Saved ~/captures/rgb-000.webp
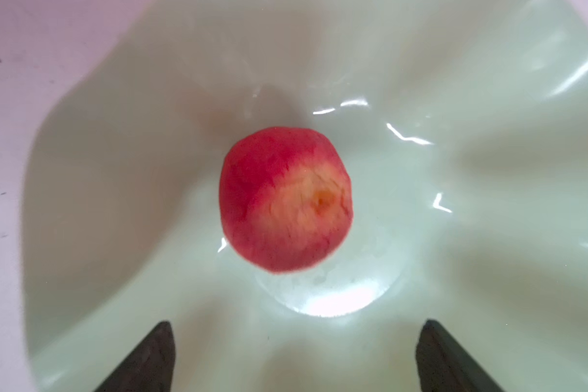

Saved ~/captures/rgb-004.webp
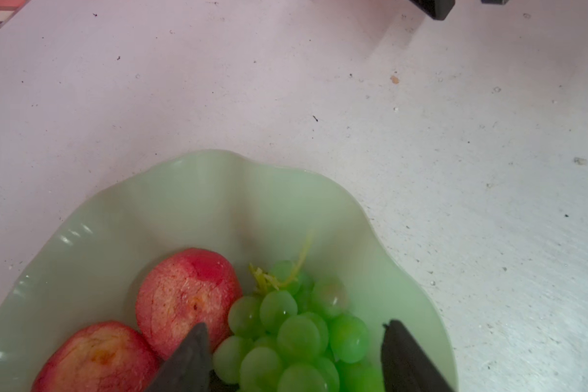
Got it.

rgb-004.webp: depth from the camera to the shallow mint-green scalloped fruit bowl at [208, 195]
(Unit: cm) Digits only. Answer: 19.6
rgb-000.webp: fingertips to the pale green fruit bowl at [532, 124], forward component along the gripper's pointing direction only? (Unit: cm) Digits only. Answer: 6.2
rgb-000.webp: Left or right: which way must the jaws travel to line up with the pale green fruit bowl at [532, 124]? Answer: right
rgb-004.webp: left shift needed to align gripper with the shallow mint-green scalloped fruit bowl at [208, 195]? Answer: Yes.
